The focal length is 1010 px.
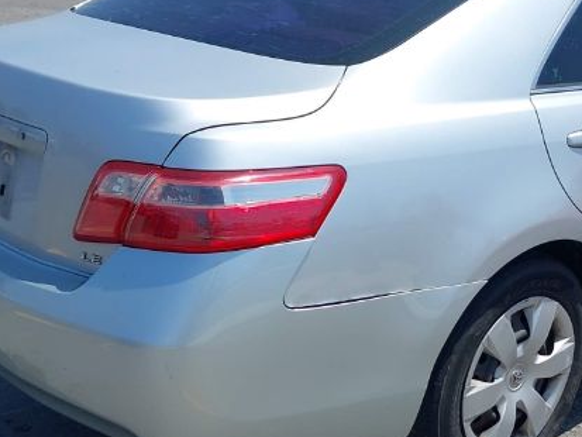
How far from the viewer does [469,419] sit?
2.97m

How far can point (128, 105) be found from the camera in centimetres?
253

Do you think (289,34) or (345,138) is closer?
(345,138)

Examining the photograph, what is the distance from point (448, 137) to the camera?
272 cm

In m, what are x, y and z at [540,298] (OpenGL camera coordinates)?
(0.77, -0.24, -3.05)

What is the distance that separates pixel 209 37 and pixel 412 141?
78 cm

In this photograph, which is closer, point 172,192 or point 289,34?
point 172,192

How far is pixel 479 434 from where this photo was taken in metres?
3.05

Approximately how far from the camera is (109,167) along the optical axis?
8.25ft

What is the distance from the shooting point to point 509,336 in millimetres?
2977

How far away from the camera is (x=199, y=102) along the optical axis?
249 centimetres

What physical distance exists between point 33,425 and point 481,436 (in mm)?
1578

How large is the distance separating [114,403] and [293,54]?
108 centimetres

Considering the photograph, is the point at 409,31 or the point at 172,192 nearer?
the point at 172,192

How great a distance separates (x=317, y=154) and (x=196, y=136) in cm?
30

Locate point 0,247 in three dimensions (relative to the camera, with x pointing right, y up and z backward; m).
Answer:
(-0.80, -0.08, -2.86)

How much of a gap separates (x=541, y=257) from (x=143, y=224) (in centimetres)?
125

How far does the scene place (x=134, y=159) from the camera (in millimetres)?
2477

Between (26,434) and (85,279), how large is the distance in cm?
117

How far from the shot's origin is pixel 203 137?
243 cm

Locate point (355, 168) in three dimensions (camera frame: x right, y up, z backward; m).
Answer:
(0.16, 0.13, -2.54)
